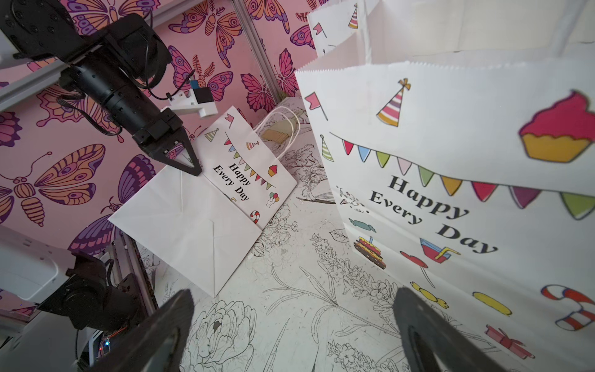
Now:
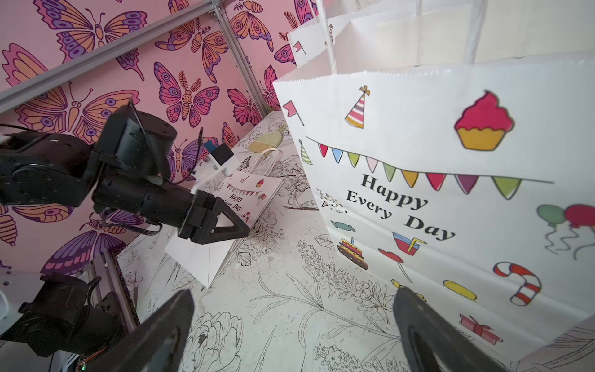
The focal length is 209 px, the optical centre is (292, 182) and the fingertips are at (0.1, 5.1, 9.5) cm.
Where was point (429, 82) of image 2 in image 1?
[493, 78]
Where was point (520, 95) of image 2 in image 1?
out of view
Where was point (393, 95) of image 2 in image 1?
[441, 90]
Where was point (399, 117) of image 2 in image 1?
[445, 117]
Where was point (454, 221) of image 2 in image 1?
[499, 235]
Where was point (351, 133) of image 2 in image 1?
[382, 131]
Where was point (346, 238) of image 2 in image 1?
[364, 236]
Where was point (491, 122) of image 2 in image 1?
[572, 129]
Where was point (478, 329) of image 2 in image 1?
[506, 342]
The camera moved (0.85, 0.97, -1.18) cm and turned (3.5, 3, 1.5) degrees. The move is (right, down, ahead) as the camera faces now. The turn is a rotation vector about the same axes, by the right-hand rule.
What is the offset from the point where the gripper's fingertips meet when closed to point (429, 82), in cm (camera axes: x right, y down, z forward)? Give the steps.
In image 1: (493, 78)
Lens distortion: small
Without the rotation = (493, 78) rotated by (-3.5, -3, -1.5) degrees = (466, 93)
Disparity in x = 466 - 429 = 37 px
Pixels from centre = 466 - 292 = 174 px
Depth = (focal length * move right - pixels from centre * move ahead) / disparity = (209 * 0.85 - 174 * (-1.18)) / 37 = (177.65 - (-205.32)) / 37 = 382.97 / 37 = 10.4 cm
Right of the camera ~ 6.9 cm
Down from the camera ~ -4.6 cm
Offset = (right, down, depth) - fingertips = (6.9, -4.6, 10.4) - (0.1, 5.1, 9.5) = (6.8, -9.7, 0.9) cm
Between the fingers? no
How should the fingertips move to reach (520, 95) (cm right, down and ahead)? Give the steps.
In image 1: out of view, so can't triangulate
Depth by eye ~ 8.5 cm
Right of the camera ~ 9.3 cm
Down from the camera ~ -3.3 cm
Offset = (right, down, depth) - fingertips = (9.3, -3.3, 8.5) - (0.1, 5.1, 9.5) = (9.2, -8.4, -1.0) cm
Between the fingers? no
